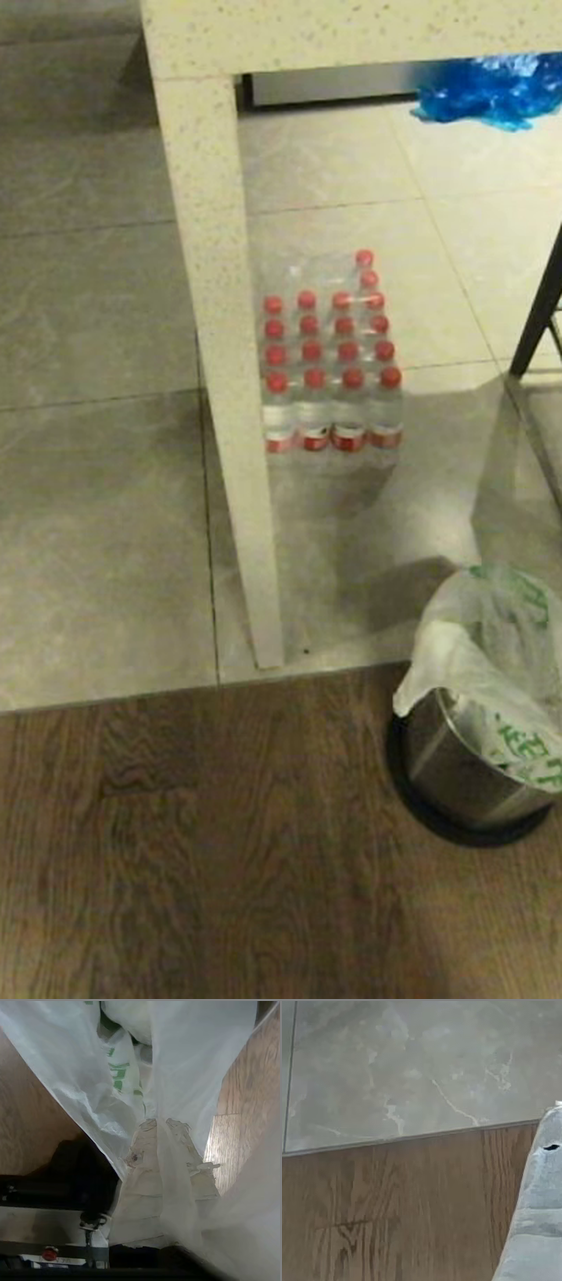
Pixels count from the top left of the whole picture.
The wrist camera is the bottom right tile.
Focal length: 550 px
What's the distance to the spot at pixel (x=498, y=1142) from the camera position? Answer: about 86.0 cm
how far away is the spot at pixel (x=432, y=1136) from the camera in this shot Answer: about 88.8 cm
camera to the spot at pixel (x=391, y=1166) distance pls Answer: about 87.9 cm
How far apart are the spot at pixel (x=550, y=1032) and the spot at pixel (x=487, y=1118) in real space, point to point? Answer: about 19.9 cm
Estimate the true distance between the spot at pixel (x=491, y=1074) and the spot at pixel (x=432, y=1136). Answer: about 14.8 cm
